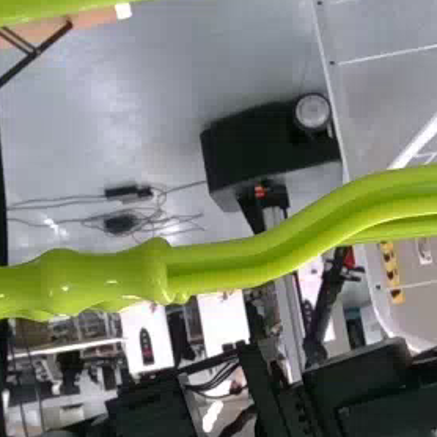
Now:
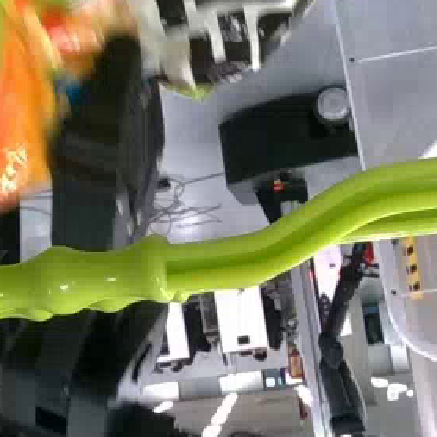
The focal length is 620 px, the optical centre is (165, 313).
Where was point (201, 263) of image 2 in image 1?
moved
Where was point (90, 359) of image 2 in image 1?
moved
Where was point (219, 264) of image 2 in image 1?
moved
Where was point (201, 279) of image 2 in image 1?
moved
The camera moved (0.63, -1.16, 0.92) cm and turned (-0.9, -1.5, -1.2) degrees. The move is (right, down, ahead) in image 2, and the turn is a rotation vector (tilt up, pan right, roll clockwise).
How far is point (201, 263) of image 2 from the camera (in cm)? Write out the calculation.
Same point in image 1: it moved, so can't triangulate
Depth by eye ≈ 13.8 cm
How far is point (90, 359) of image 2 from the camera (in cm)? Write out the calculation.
Same point in image 1: it moved, so can't triangulate
Depth by eye ≈ 25.8 cm
